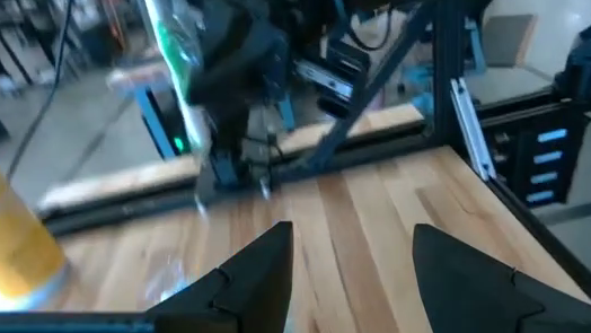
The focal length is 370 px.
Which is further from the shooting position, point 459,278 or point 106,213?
point 106,213

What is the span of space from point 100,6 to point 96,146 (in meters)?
2.623

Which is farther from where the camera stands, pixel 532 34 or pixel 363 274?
pixel 532 34

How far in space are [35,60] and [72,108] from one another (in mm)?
1021

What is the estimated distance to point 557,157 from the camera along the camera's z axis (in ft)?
1.953

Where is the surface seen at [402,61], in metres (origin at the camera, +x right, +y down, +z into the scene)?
(0.158, -0.154, 0.535)

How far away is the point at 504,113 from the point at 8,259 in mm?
750

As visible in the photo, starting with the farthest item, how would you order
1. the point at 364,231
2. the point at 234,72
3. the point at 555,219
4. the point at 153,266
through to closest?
the point at 555,219 → the point at 153,266 → the point at 364,231 → the point at 234,72

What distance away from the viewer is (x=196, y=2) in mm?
312

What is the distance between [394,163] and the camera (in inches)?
22.99

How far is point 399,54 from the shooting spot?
0.505m

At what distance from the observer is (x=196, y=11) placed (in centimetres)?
31.5

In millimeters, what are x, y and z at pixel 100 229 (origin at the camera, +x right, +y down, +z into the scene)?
(-321, 105, 621)

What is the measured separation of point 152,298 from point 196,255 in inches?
3.04

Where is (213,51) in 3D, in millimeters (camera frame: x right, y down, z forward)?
(-58, -83, 271)

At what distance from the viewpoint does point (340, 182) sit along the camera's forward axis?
57.7 centimetres

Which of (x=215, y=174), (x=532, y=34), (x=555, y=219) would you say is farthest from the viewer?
(x=532, y=34)

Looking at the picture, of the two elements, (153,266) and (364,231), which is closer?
(364,231)

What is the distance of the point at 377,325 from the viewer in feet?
1.166

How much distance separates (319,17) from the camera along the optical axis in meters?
0.289

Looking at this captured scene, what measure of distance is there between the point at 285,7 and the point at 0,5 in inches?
221.59

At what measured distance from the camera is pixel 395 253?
1.407 feet

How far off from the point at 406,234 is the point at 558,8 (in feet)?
13.273
